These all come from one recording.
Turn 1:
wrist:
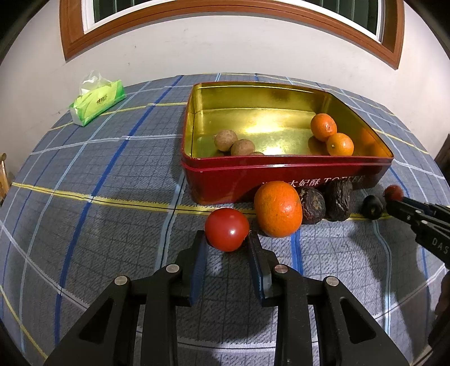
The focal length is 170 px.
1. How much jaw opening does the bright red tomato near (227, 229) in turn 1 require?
2.9 cm
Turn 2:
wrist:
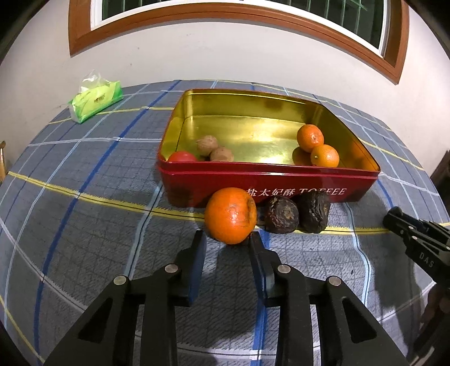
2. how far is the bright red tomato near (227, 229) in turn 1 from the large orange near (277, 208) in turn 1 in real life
3.5 cm
